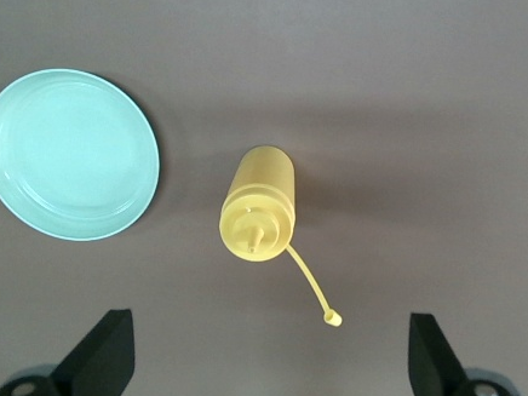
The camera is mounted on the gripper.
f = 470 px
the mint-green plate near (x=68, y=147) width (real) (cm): 20.0
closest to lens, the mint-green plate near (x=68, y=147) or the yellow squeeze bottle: yellow squeeze bottle
